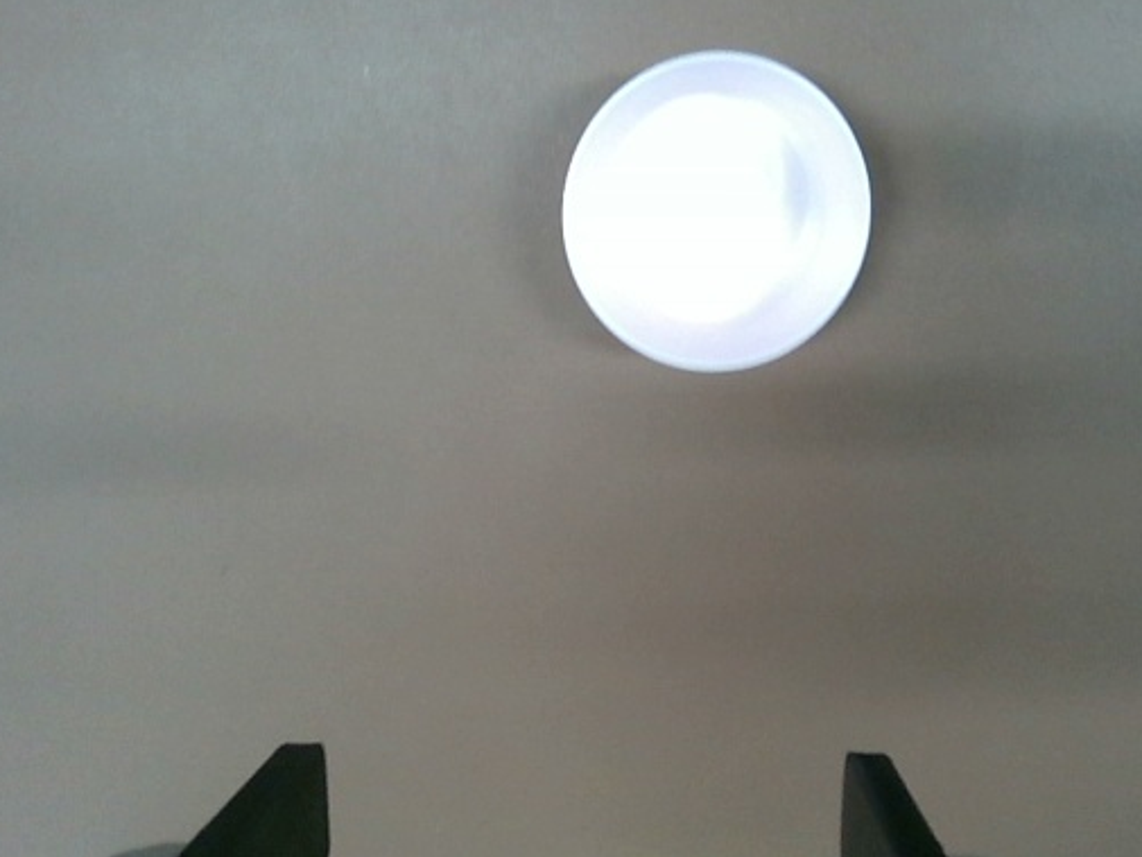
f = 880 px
distance camera to the white bowl @ (717, 188) - 37.0 cm
the white bowl @ (717, 188) width, estimated - 12.3 cm
